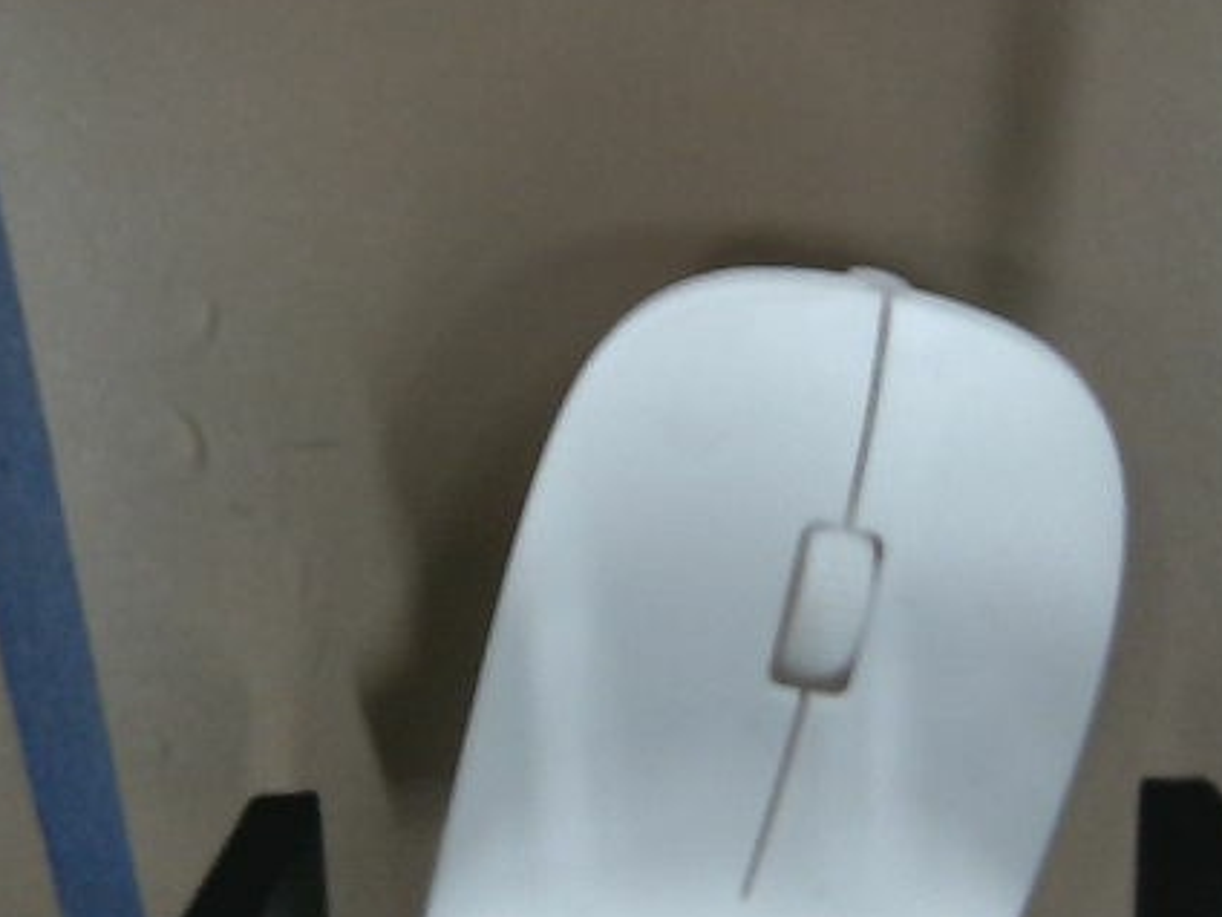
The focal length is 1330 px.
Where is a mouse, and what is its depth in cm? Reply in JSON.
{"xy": [794, 676], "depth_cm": 12.2}
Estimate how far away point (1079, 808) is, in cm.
15.3
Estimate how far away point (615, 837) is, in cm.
12.6
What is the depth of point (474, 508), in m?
0.138
